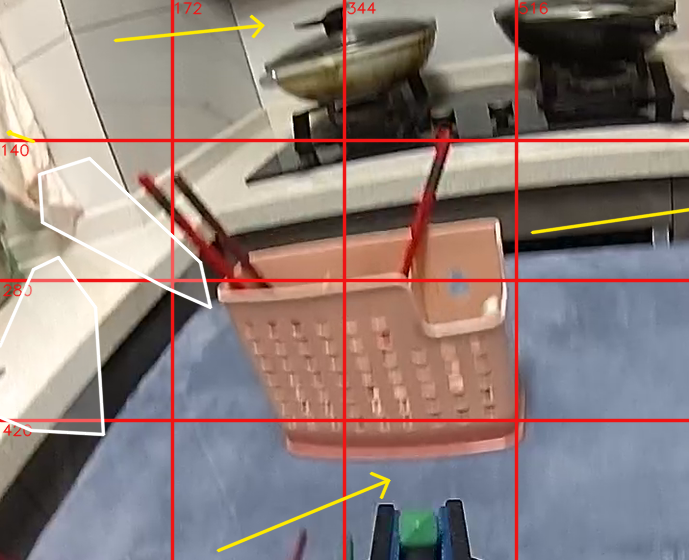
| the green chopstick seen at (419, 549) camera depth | 107 millimeters |
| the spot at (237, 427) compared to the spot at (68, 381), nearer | The spot at (237, 427) |
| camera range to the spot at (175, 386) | 608 millimeters |
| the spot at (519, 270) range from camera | 602 millimeters |
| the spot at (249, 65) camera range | 1402 millimeters |
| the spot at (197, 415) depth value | 549 millimeters |
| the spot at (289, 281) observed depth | 445 millimeters |
